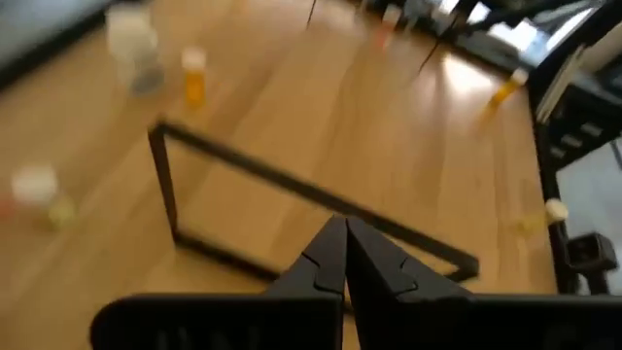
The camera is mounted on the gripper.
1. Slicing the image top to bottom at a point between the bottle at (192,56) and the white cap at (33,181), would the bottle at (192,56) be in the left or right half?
right
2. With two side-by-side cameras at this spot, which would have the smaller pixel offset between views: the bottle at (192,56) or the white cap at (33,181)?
the bottle
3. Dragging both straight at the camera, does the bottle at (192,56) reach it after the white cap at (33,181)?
yes
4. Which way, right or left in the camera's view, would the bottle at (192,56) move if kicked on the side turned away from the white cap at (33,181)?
left
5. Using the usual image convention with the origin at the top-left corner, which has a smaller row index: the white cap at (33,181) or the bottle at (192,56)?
the bottle
